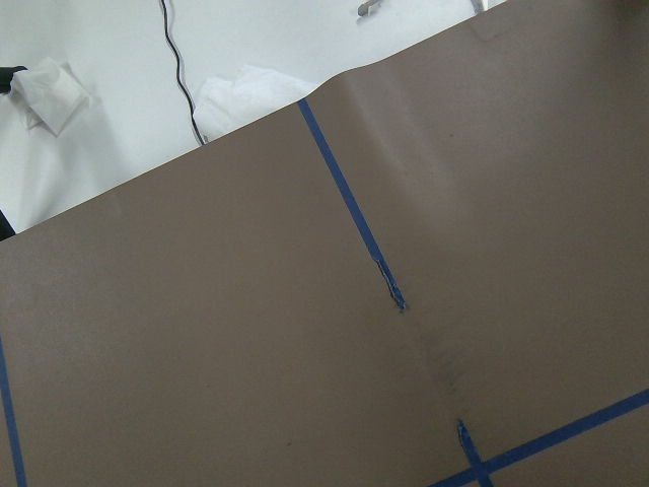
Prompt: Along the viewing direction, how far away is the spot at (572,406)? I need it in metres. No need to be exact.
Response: 0.39

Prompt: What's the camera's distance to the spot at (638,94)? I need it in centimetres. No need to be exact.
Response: 46

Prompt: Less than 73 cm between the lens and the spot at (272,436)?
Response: yes

